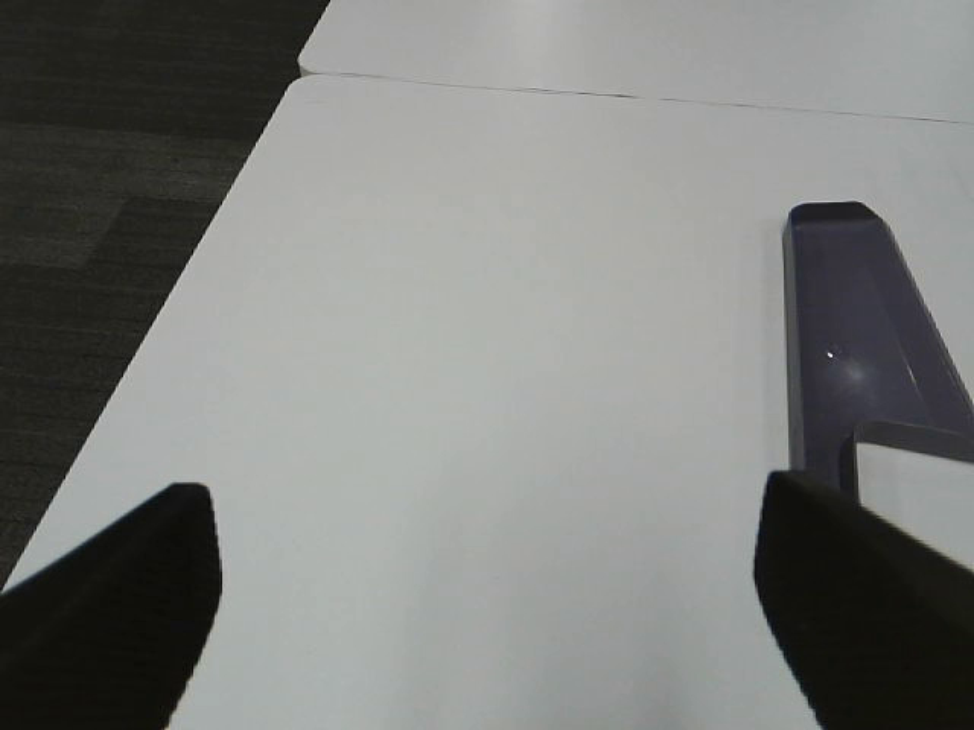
would 20 cm of forward travel leave the gripper short of the purple dustpan seen at (860,342)
Answer:
yes
How far does the purple dustpan seen at (860,342) sit to either side of the jaws? Answer in a sentence.
Answer:
The TCP must translate sideways to align with the purple dustpan seen at (860,342), by 24.8 cm to the right.
